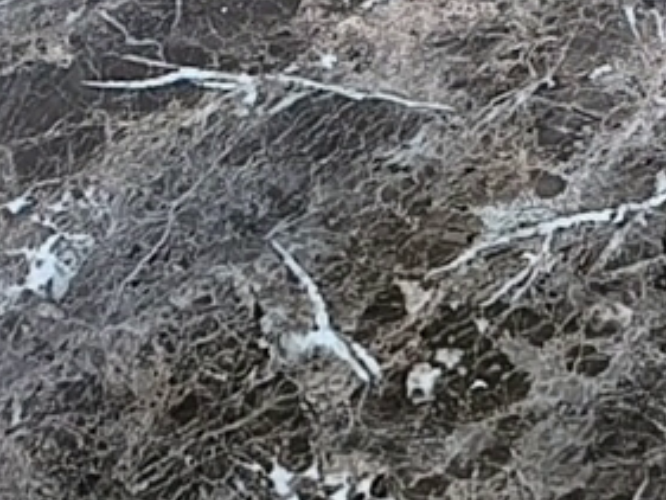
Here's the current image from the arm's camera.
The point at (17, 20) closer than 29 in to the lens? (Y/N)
Y
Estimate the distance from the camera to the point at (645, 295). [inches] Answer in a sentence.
The point at (645, 295) sits about 13.2 in away.
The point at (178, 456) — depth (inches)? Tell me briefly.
Around 11.5 in.
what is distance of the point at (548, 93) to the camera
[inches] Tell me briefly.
Roughly 15.0 in from the viewpoint.
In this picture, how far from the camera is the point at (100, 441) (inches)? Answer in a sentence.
The camera is 11.5 in from the point at (100, 441).
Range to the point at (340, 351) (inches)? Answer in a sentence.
The point at (340, 351) sits about 12.4 in away.
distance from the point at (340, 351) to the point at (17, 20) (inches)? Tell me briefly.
About 9.3 in.
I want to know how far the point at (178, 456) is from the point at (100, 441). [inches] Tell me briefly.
approx 1.2 in
